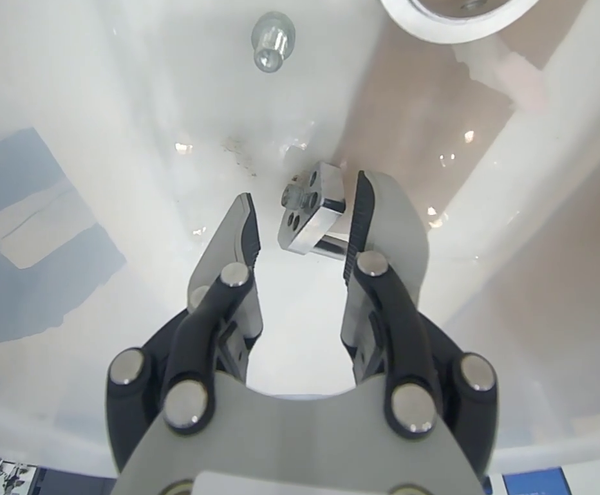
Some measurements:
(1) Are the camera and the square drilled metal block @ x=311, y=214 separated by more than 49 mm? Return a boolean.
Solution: true
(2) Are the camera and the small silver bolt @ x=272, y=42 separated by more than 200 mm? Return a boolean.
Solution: false
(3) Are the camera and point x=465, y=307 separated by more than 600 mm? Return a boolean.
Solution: false
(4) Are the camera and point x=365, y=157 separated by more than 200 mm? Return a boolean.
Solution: false
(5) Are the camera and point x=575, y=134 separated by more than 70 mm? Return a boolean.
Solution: true
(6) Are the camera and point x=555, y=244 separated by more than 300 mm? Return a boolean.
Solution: false
